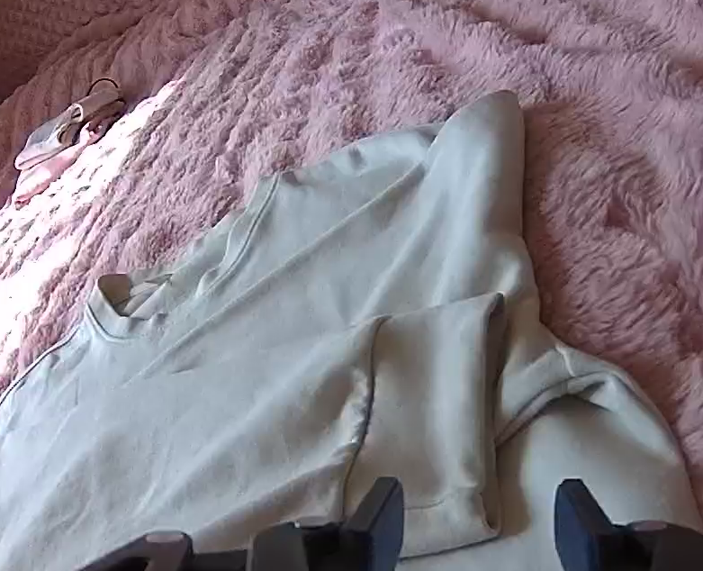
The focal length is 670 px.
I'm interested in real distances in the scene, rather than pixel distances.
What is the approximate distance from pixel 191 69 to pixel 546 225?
3.856ft

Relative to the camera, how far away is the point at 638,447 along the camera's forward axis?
0.188 meters

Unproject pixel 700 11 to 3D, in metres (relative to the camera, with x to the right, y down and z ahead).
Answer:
(0.205, -0.174, 0.352)

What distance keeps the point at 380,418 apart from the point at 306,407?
0.040m

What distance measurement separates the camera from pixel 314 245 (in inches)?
15.50

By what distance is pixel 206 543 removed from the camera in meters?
0.259

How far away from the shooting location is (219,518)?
0.877 ft

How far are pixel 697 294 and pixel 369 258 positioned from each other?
18.0 centimetres

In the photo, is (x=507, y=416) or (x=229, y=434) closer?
(x=507, y=416)

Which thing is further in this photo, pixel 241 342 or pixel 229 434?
pixel 241 342

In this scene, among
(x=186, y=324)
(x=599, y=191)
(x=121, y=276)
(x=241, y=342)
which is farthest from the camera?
(x=121, y=276)

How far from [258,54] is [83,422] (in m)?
0.792

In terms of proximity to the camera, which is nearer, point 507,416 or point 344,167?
point 507,416

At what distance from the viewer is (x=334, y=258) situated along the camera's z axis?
37.8cm

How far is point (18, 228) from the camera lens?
1083 millimetres

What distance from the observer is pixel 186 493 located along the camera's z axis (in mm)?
300

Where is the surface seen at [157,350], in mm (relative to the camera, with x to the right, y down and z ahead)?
(-126, 40, 426)

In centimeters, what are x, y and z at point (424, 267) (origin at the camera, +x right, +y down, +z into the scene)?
(3.4, -0.8, 32.0)

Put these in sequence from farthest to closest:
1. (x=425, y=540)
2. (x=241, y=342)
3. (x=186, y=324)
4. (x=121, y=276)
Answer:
(x=121, y=276)
(x=186, y=324)
(x=241, y=342)
(x=425, y=540)

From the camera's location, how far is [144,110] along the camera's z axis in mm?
1263

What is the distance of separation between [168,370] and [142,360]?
44 mm

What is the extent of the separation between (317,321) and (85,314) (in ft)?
0.961

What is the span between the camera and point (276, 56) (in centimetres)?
96.1
